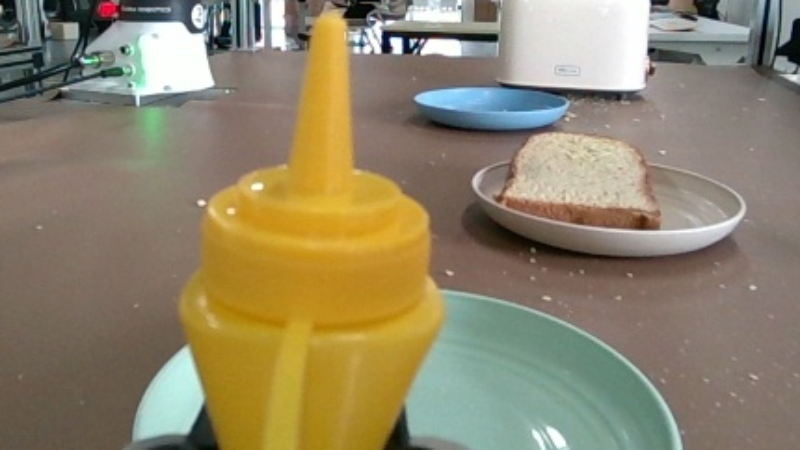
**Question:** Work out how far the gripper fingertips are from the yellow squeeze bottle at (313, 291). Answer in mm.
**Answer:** Approximately 70 mm.

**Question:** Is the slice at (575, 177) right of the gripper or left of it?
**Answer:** Right, that's it.

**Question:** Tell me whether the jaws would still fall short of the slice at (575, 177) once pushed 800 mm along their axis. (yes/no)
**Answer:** No.

